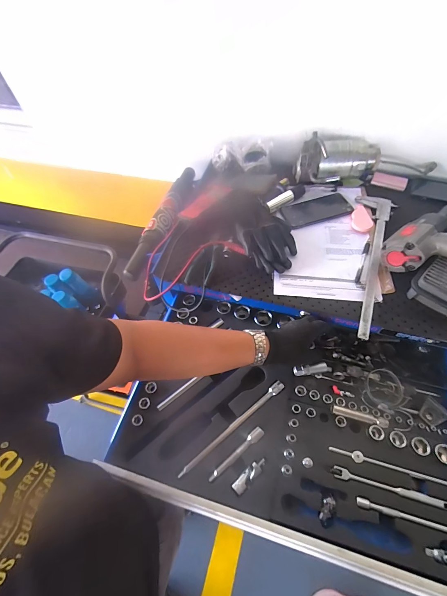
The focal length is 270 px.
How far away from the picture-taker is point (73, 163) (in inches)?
49.16

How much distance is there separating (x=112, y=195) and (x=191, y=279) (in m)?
0.753

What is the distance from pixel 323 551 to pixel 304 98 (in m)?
0.989

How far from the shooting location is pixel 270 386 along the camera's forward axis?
525mm

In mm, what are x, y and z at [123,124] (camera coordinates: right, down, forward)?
(-315, -545, 871)

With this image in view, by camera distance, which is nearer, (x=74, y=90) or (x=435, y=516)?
(x=435, y=516)

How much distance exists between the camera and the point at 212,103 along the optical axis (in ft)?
2.276

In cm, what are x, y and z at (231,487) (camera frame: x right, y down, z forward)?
(1.4, 31.8, 43.4)

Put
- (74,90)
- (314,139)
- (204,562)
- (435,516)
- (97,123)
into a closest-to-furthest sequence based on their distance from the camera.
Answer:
(435,516) < (314,139) < (74,90) < (97,123) < (204,562)

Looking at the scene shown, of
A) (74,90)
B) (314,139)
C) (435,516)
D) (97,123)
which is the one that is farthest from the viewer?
(97,123)

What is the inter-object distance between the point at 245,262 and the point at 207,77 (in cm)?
38.6

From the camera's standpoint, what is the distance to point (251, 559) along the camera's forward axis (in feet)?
3.414

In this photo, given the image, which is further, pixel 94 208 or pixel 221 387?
pixel 94 208

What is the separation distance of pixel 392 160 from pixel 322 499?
76.6 cm

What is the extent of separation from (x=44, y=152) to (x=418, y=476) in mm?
1639

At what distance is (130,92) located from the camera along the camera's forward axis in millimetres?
678

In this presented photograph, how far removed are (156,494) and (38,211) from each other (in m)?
1.517

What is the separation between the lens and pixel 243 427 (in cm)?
48.8

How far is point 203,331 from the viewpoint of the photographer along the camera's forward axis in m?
0.448

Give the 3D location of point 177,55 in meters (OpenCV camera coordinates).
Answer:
(-0.076, -0.400, 0.462)

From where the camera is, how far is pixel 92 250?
0.828 meters

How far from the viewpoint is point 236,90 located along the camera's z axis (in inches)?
26.00

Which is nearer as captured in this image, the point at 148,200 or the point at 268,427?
the point at 268,427
